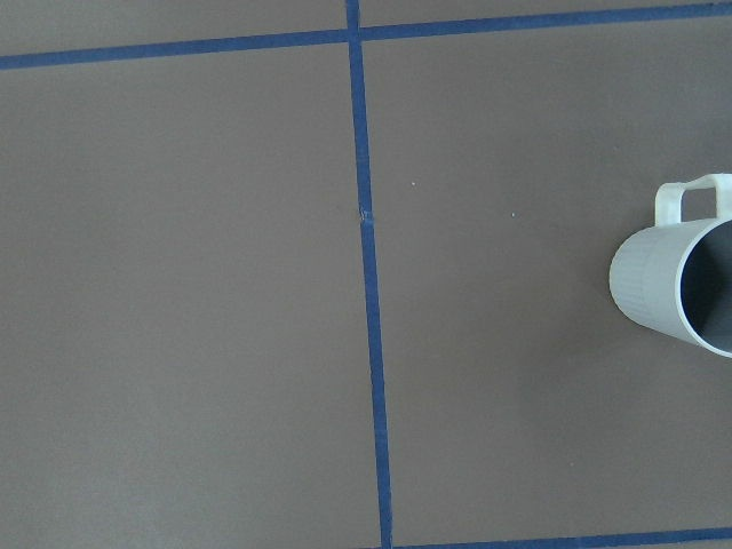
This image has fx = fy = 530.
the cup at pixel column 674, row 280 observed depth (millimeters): 312
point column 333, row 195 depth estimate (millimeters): 403
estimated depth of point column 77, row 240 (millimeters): 408
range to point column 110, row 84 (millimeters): 402
